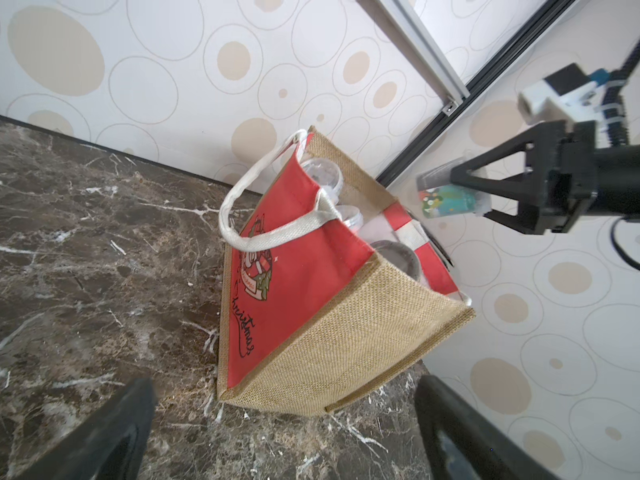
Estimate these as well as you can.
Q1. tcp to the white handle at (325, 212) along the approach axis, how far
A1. Approximately 15.3 centimetres

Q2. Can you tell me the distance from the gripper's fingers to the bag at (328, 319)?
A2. Approximately 15.3 centimetres

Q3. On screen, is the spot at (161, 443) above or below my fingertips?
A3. Below

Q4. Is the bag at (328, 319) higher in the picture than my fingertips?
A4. Yes

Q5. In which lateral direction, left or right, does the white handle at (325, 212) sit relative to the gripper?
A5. Right

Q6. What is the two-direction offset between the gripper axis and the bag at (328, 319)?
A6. Right 4.0 centimetres; down 8.1 centimetres

